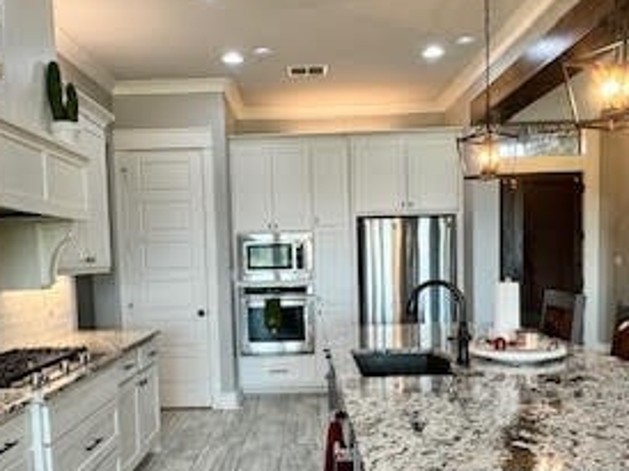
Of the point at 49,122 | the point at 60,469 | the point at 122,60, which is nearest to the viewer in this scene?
the point at 60,469

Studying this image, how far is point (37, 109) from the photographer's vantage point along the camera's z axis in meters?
3.13

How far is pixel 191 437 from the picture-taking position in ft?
15.4

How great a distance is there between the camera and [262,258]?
5.86m

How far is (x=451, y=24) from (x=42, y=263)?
3154 mm

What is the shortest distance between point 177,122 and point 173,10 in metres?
1.72

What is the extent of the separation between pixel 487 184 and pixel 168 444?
352 centimetres

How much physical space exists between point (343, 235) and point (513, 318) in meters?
3.26

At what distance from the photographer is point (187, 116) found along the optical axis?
580cm

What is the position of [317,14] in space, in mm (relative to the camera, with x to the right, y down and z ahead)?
(13, -1387, 4359)

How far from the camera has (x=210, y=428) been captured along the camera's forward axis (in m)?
4.94

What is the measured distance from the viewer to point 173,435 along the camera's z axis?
15.7ft

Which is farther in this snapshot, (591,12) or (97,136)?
(97,136)

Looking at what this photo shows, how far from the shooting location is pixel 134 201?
18.4ft

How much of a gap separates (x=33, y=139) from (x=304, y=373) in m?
3.71

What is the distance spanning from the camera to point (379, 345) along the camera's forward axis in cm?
304

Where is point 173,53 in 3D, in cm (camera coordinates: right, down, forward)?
(-107, -133, 501)

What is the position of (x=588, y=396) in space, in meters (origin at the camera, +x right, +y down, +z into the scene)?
(0.85, 0.51, 1.99)

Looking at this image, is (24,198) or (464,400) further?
(24,198)

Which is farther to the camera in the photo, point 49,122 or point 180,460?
point 180,460

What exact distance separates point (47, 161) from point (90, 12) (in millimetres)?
1658

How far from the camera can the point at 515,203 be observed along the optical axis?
727 cm

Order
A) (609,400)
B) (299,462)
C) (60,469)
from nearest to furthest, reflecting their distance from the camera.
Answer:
1. (609,400)
2. (60,469)
3. (299,462)
